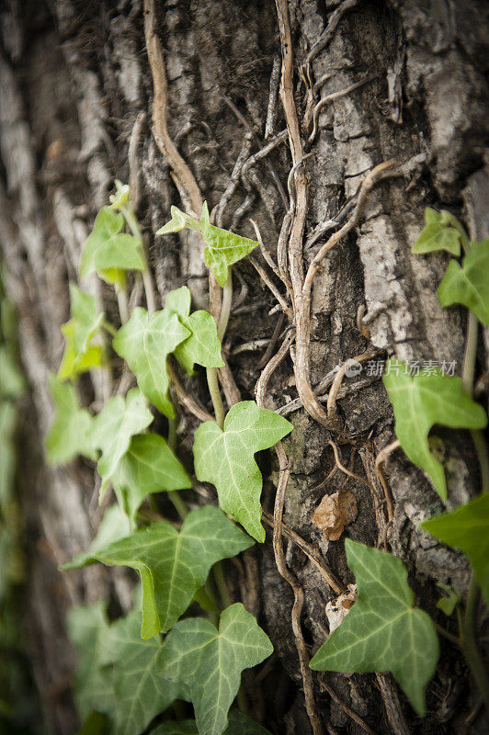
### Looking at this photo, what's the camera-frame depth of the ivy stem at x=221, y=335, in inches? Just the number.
8.9

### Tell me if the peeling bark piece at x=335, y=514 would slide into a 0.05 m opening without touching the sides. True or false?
true

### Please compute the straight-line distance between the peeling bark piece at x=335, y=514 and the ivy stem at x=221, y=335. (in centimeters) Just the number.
9.3

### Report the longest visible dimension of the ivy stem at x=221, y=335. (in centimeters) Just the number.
7.3

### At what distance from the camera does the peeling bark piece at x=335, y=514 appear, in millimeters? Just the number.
210

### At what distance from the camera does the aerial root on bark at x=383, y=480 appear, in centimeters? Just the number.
20.5

